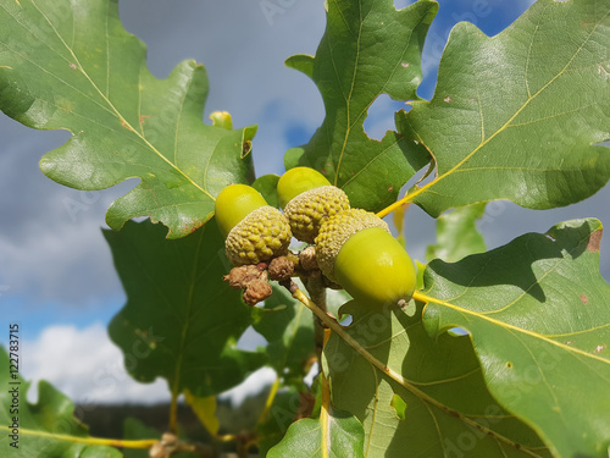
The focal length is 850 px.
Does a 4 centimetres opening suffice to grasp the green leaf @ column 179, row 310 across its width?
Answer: no
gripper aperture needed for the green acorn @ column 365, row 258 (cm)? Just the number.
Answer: 1.4
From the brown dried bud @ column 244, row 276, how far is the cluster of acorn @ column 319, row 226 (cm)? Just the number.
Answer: 2.0
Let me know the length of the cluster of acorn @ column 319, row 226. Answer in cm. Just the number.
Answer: 4.4
